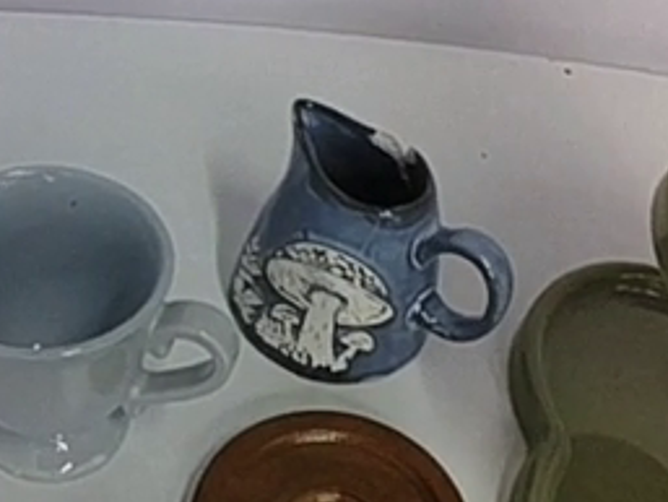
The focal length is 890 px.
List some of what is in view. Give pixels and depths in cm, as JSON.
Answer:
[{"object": "blue-and-white pot", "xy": [339, 277], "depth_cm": 35.7}, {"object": "white mug", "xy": [50, 321], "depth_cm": 33.2}]

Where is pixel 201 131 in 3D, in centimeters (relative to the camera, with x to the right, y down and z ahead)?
(-7.4, -6.7, 49.4)

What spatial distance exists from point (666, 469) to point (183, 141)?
30.4 centimetres

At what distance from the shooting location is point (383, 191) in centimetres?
37.6

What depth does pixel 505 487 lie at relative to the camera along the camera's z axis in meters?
0.366

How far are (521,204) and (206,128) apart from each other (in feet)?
0.605

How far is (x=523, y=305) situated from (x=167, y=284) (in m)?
0.224

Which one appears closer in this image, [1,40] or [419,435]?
[419,435]

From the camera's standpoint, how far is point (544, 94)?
595 millimetres

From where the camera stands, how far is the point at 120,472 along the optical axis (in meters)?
0.334

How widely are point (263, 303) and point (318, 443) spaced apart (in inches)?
2.61

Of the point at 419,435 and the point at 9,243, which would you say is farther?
the point at 419,435

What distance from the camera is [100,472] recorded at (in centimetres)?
33.2

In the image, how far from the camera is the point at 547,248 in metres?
0.482

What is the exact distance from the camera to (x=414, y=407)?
0.387 metres

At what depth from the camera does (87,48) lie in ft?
1.744

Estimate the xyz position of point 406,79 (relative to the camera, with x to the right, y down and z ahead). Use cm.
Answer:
(4.8, -11.1, 57.2)

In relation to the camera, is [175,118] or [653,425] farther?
[175,118]
